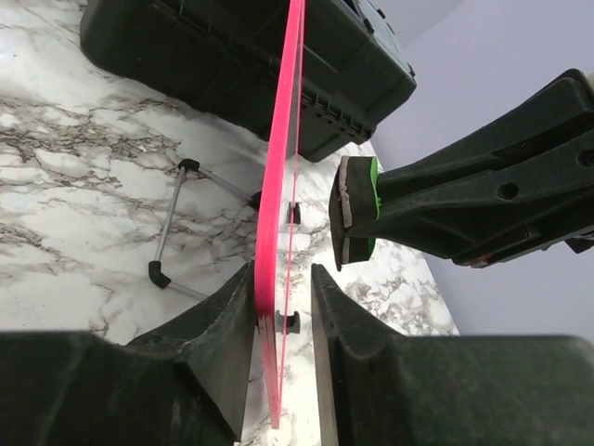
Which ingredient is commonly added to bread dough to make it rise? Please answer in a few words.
Yeast

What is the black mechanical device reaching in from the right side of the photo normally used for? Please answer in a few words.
Gripping objects

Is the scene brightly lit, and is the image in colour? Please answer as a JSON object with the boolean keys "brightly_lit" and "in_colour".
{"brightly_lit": true, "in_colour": true}

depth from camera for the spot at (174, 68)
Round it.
0.40 m

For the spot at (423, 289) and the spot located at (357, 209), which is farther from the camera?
the spot at (423, 289)

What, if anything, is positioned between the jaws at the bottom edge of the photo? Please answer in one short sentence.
A thin, upright object with a bright pink edge is between the jaws.

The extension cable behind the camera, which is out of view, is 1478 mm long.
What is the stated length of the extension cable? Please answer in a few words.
1478 mm

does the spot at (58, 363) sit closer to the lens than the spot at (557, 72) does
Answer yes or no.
yes

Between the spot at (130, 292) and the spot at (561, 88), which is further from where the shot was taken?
the spot at (130, 292)

